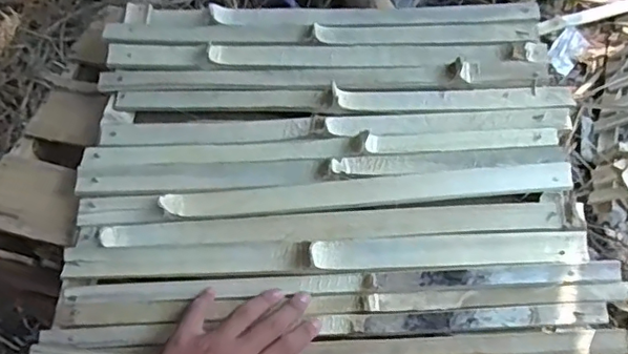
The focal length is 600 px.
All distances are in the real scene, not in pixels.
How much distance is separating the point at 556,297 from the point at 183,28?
0.507 m

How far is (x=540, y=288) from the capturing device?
1.792 ft

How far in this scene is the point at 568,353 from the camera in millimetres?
493

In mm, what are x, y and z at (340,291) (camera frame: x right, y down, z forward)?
(26, 109, 560)

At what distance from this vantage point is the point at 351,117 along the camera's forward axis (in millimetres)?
650

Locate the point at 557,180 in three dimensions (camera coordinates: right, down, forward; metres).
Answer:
(0.245, 0.005, 0.602)

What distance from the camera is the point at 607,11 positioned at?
108.7 centimetres

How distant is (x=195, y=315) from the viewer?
0.521 m

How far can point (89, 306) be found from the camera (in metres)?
0.562

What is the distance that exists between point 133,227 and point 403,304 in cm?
27.4

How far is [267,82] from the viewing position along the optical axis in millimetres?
684

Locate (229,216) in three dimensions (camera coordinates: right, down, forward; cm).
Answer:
(-8.4, 4.2, 60.6)

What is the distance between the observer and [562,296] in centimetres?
54.2

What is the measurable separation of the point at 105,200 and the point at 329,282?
24.4cm

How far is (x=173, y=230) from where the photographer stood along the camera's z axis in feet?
1.960

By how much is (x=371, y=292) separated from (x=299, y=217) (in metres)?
0.105

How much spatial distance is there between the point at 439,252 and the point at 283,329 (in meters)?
0.165

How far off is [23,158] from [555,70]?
3.029 feet
